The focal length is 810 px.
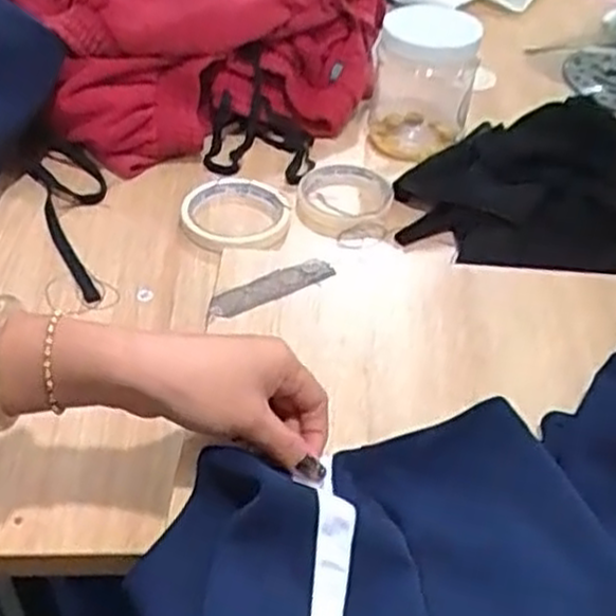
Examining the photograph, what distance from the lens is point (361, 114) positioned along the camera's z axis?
0.85 meters

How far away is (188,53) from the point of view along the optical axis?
74.7 cm

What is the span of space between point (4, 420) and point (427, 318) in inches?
11.61

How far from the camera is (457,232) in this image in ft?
2.32

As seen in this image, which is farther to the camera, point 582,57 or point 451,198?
point 582,57

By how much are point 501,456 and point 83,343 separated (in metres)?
0.23

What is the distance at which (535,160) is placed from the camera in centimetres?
76.2

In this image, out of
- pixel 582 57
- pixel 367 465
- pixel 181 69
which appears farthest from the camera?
pixel 582 57

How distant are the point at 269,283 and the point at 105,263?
15.5 centimetres

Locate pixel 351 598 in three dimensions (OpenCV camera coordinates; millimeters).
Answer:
(21, 142, 400)

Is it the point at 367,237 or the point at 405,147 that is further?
the point at 405,147

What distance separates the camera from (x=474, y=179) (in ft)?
2.45

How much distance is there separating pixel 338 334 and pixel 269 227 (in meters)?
0.17

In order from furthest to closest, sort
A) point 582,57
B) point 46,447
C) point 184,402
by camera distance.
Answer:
point 582,57 > point 46,447 > point 184,402

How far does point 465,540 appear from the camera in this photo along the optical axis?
41.4 centimetres

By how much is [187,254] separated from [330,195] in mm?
150

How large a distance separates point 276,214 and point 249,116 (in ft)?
0.44

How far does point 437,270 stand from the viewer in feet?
2.06

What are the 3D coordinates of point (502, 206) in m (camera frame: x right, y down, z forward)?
(0.174, -0.091, 0.734)

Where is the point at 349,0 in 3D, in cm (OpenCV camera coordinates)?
(4.2, -30.6, 80.1)

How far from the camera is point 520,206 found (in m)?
0.73

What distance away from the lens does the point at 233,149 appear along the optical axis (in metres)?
0.80
